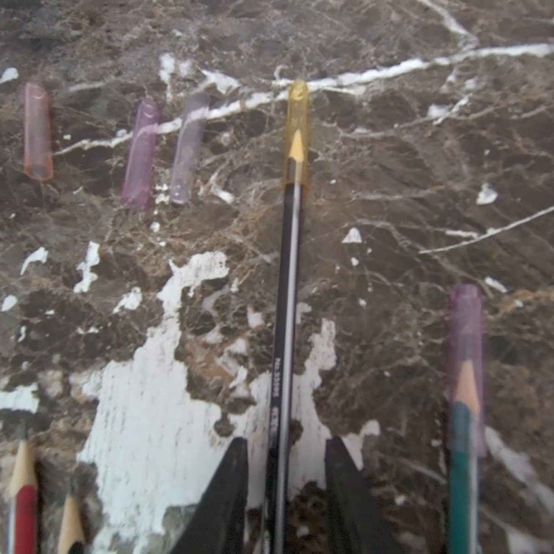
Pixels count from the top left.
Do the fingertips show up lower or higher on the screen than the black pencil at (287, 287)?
lower
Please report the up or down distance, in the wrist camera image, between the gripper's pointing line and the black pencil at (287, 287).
up by 0.037 m
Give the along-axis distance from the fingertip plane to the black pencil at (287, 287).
0.033 m
